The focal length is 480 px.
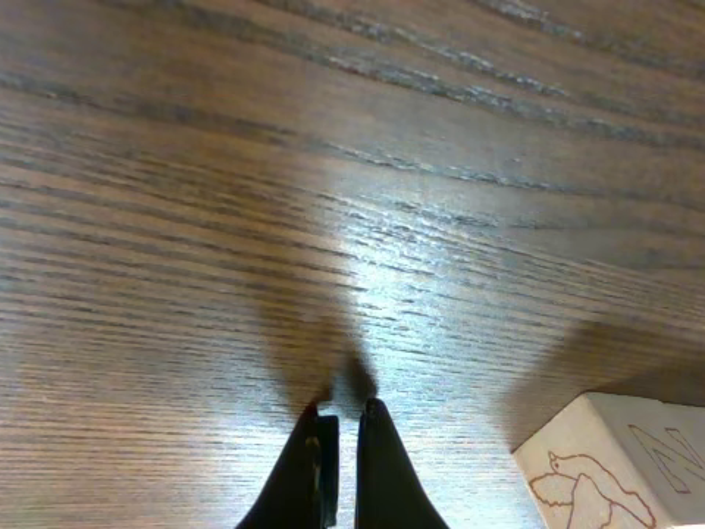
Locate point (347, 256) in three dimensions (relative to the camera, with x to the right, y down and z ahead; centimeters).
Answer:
(-0.1, -0.1, 7.1)

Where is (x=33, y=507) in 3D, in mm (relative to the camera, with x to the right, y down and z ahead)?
(-67, 51, 95)

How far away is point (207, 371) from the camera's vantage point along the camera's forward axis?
0.080 meters

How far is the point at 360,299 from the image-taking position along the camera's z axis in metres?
0.077

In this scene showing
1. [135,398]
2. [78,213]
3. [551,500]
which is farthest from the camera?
[551,500]

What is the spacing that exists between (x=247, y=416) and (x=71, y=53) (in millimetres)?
68

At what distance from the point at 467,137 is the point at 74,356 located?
0.218 ft

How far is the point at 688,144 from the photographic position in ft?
0.238

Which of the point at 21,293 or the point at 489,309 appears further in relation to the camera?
the point at 489,309

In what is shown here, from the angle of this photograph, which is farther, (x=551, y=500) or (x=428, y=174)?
(x=551, y=500)

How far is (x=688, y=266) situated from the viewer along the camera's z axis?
0.300 feet

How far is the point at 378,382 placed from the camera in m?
0.093

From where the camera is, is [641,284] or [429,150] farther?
[641,284]

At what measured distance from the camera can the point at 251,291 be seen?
7.1 cm

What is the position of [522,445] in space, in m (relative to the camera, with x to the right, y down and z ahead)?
(0.044, 0.047, 0.125)

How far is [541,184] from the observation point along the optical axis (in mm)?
71

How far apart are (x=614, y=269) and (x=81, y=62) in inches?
3.44

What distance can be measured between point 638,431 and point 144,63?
12.1cm

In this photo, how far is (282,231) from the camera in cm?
6.6

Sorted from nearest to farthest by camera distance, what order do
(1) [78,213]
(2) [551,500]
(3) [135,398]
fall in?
1. (1) [78,213]
2. (3) [135,398]
3. (2) [551,500]

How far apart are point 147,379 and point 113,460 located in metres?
0.026

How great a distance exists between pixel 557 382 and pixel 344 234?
0.069m

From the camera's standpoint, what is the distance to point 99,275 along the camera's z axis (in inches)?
2.49
